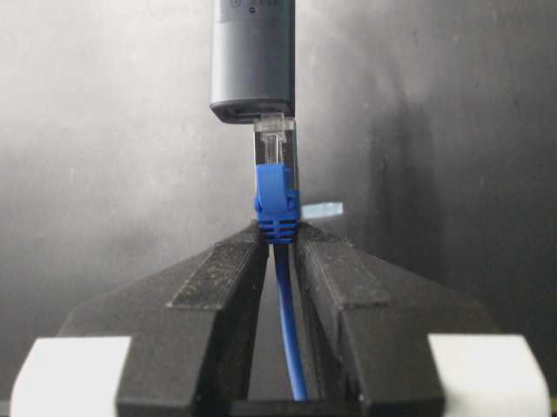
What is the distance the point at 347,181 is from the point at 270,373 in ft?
0.297

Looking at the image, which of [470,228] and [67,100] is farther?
[67,100]

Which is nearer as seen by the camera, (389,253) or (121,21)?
(389,253)

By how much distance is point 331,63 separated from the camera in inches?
10.95

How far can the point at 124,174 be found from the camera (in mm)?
276

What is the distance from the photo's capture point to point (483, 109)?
0.843ft

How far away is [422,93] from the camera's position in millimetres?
265

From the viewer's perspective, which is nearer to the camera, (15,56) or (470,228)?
(470,228)

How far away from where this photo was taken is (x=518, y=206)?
24.0 cm

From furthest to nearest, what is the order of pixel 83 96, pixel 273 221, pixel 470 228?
pixel 83 96, pixel 470 228, pixel 273 221

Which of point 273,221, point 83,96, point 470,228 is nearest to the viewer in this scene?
point 273,221

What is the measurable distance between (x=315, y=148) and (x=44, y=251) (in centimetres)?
13.7

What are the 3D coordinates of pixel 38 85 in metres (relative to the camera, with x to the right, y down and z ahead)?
(-0.127, -0.071, 0.304)

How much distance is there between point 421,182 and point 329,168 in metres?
0.041

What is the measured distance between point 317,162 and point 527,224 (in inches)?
3.69

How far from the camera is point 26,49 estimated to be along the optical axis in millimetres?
315

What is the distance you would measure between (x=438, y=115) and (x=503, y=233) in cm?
6.2

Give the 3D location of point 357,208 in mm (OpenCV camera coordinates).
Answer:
(36, -4, 250)

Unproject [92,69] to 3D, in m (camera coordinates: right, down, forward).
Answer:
(-0.097, -0.079, 0.303)

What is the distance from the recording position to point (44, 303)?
25.8cm

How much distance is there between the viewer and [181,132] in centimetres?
27.9

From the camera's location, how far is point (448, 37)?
273mm

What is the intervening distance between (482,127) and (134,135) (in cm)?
16.6
